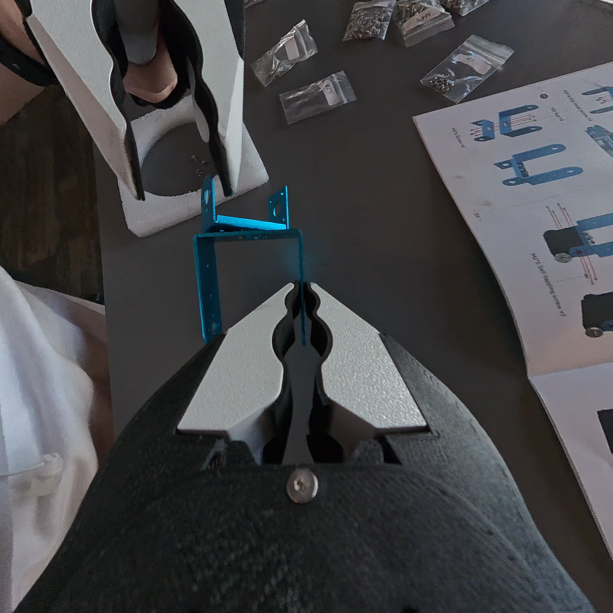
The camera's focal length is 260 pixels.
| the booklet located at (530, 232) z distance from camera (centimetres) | 15.8 |
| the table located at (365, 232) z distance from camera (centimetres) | 18.4 |
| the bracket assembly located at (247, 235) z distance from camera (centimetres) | 13.6 |
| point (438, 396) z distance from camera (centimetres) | 7.2 |
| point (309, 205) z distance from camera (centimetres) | 19.8 |
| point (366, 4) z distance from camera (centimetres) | 25.2 |
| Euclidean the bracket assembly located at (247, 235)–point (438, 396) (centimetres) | 11.3 |
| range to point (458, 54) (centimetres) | 21.8 |
